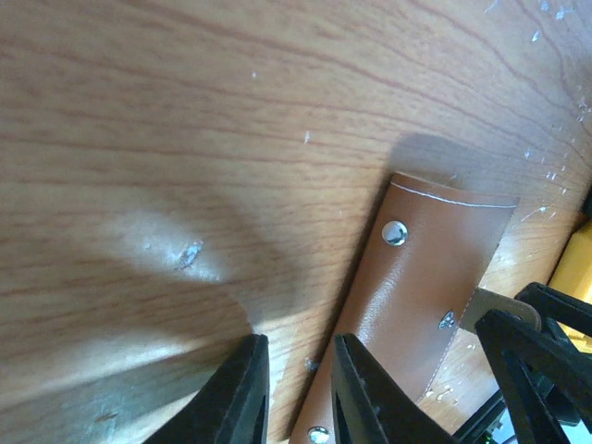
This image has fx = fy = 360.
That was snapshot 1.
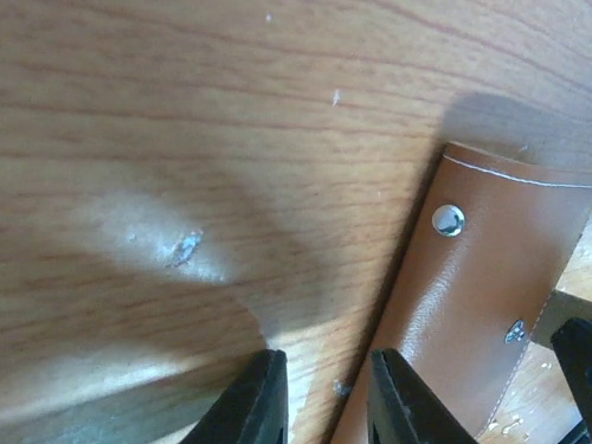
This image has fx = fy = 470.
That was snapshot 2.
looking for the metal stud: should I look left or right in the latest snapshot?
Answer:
Right
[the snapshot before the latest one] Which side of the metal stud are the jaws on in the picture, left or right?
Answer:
Left
